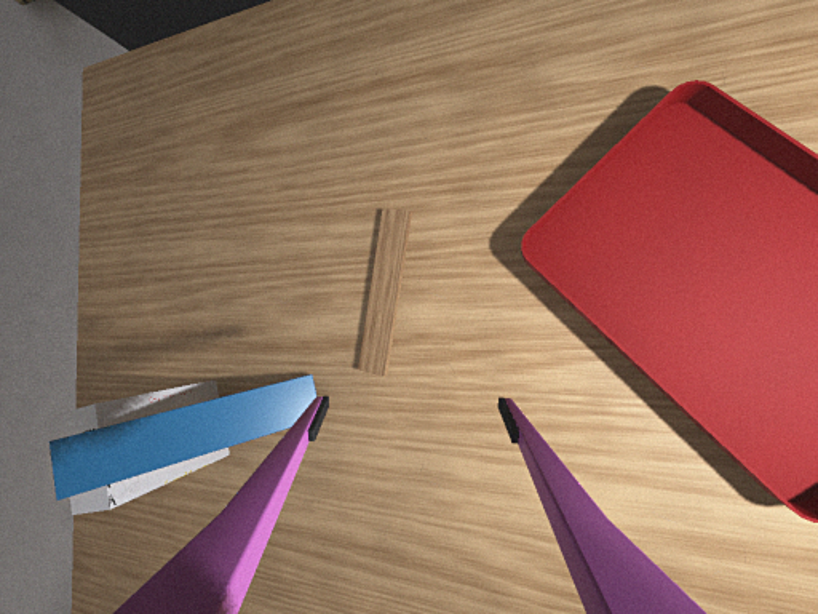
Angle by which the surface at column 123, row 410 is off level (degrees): 90
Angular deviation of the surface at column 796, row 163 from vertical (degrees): 1
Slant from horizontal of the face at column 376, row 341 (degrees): 0
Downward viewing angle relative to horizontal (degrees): 71
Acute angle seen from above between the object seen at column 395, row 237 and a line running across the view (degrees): 81
